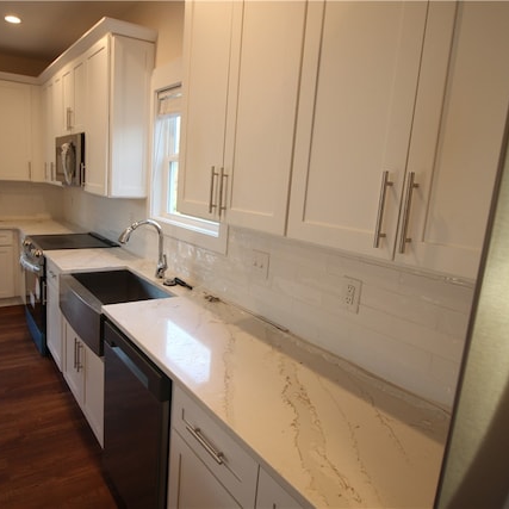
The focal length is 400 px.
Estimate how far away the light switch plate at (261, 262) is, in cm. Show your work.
Edges: (262, 251), (261, 278)
True size: about 12.2 cm
Size in the image = sqrt((262 - 261)^2 + (278 - 251)^2) = 27 px
Distance = focal length * true size / size in the image = 400 * 12.2 / 27 = 180.7 cm
